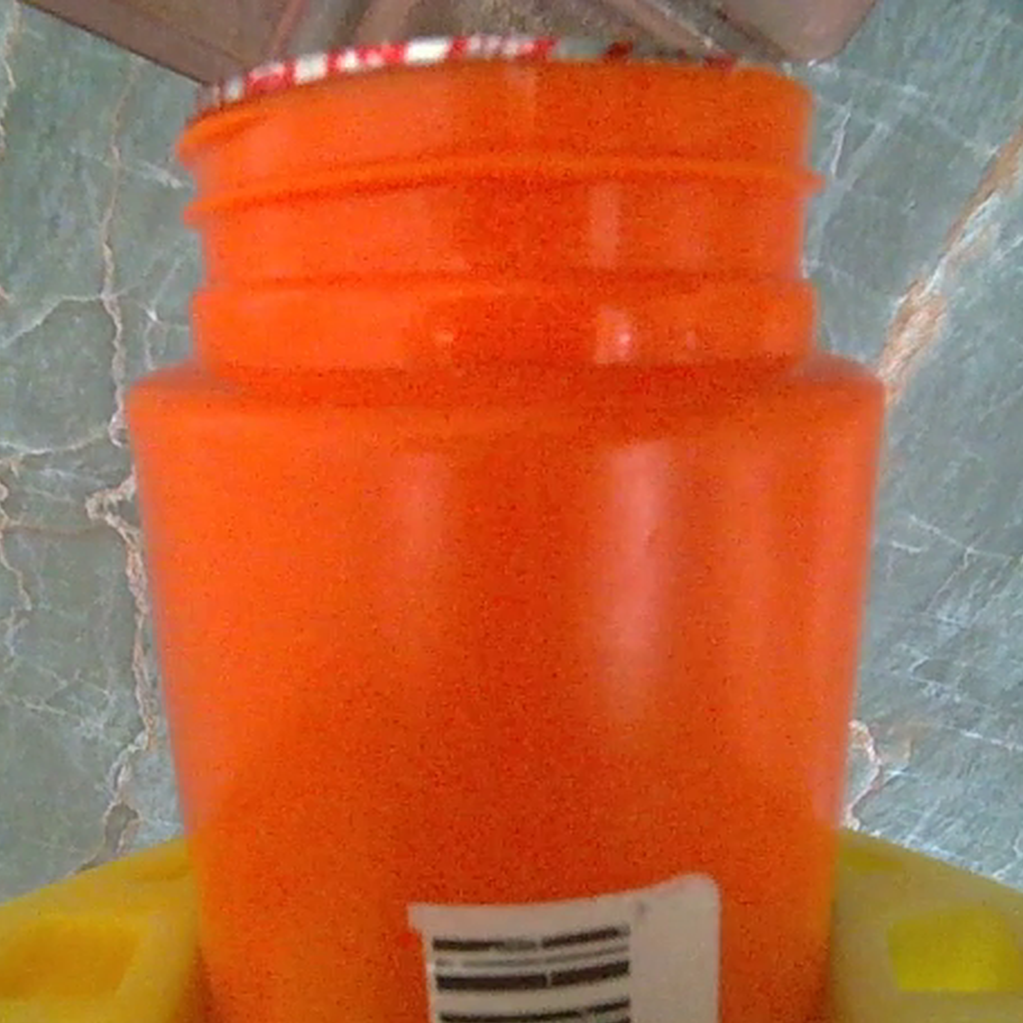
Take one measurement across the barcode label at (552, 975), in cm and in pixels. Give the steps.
Real size ≈ 1.9 cm
Edge pixels: (427, 975), (716, 975)
Apparent size = 716 - 427 = 289 px
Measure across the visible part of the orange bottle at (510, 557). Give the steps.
Real size ≈ 4.7 cm
Edge pixels: (151, 557), (864, 557)
Apparent size = 864 - 151 = 713 px
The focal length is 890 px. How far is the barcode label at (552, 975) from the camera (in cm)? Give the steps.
Depth = focal length · real size / apparent size = 890 · 1.9 / 289 = 5.9 cm
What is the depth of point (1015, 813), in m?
0.15
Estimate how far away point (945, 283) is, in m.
0.11
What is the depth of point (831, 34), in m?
0.08
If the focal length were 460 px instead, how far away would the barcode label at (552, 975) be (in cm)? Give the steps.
Depth = focal length · real size / apparent size = 460 · 1.9 / 289 = 3.0 cm
